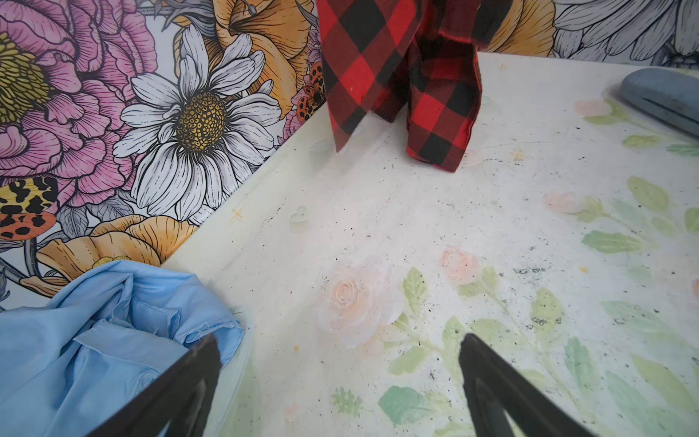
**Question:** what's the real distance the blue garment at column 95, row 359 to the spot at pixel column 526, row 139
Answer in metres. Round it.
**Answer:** 0.64 metres

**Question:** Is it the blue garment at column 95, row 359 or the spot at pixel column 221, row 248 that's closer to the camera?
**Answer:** the blue garment at column 95, row 359

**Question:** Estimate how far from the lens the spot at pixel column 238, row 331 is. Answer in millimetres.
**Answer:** 337 millimetres

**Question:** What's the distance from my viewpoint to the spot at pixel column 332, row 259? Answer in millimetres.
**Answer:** 371 millimetres

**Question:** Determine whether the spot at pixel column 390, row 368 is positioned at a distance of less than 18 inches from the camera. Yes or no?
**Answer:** yes

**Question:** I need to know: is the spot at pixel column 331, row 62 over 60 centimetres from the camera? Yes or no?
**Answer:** no

